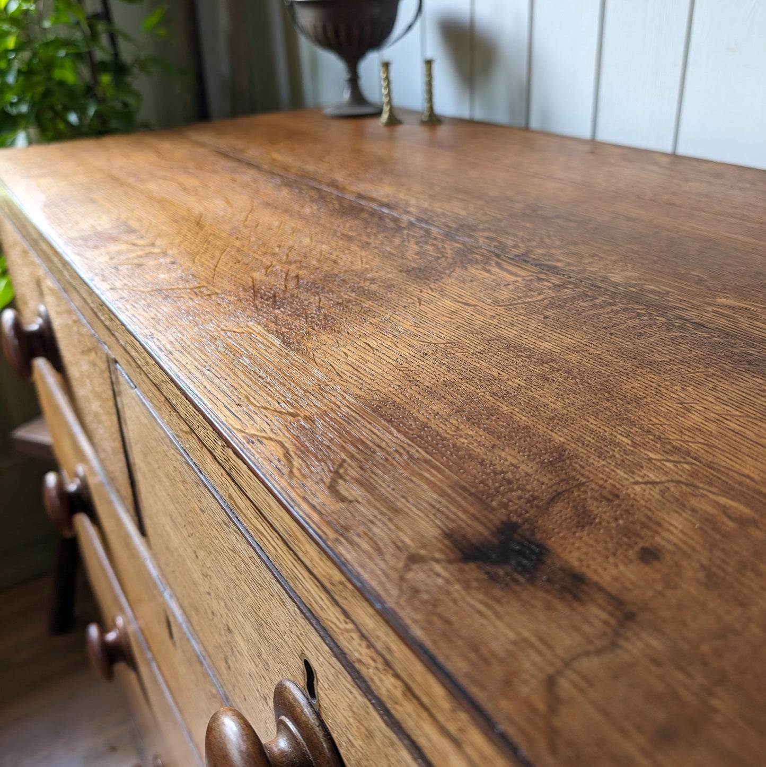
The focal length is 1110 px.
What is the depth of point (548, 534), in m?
0.452
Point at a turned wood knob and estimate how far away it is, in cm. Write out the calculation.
Pixel: (66, 499)
Opposite edges: (63, 472), (66, 537)
Size in the image = sqrt((66 - 63)^2 + (537 - 472)^2) = 65 px
True size ≈ 4.9 cm
Distance from the camera = focal length * true size / size in the image = 1110 * 4.9 / 65 = 83.7 cm
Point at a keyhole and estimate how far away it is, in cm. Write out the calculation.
Pixel: (310, 680)
Opposite edges: (304, 656), (314, 706)
Size in the image = sqrt((314 - 304)^2 + (706 - 656)^2) = 51 px
True size ≈ 2.2 cm
Distance from the camera = focal length * true size / size in the image = 1110 * 2.2 / 51 = 47.9 cm
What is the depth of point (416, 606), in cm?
43.6
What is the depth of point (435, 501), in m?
0.464
